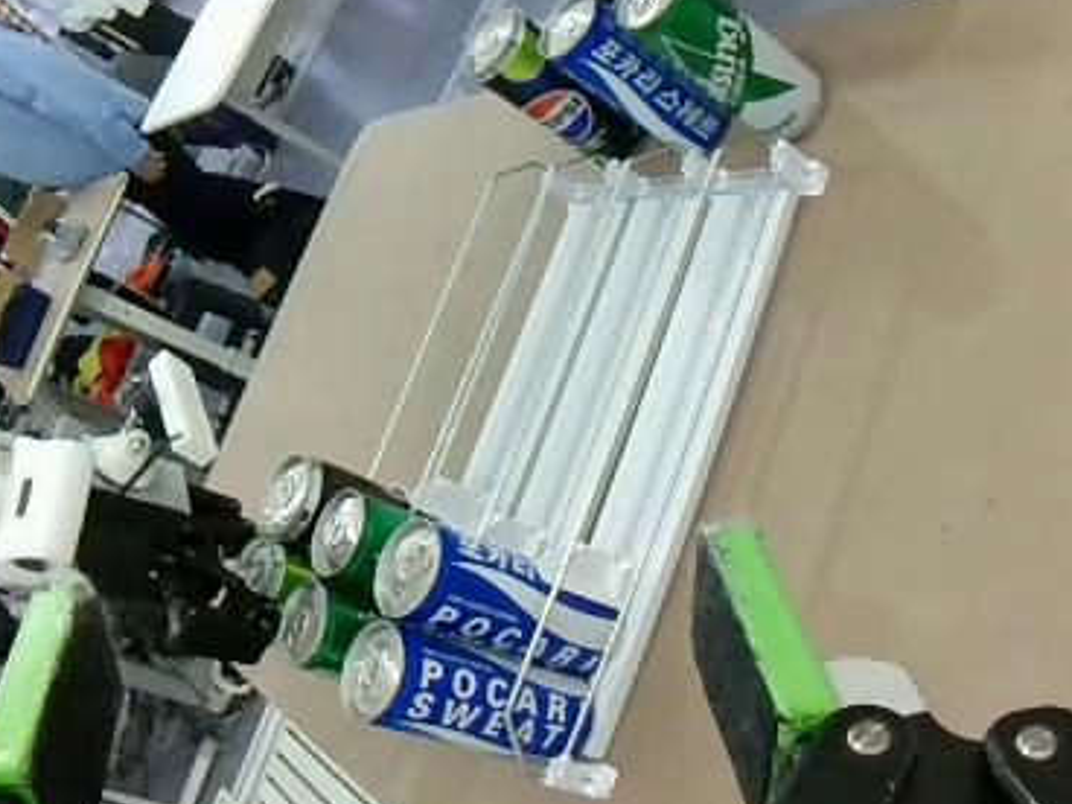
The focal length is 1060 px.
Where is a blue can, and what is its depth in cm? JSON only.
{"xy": [447, 584], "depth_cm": 49.6}
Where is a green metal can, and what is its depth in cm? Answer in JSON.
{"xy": [353, 525], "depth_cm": 57.1}
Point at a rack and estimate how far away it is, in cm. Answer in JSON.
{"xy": [569, 461], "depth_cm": 66.4}
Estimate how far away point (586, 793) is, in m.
0.53
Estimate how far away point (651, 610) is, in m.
0.56
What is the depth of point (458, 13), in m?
3.40
